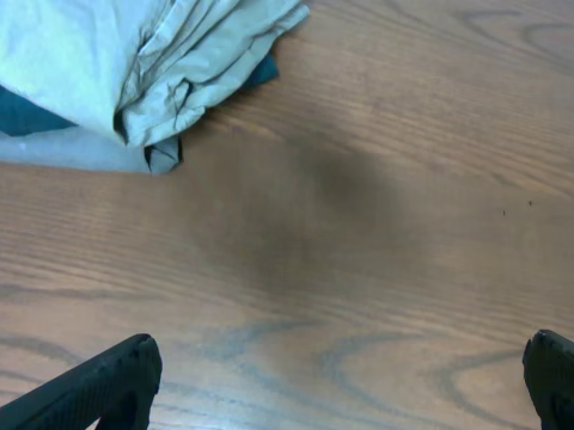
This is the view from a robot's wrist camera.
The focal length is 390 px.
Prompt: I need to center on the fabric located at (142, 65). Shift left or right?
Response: left

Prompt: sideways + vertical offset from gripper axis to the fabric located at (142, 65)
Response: left 16.0 cm, up 4.5 cm

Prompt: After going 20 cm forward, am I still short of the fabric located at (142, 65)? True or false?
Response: true

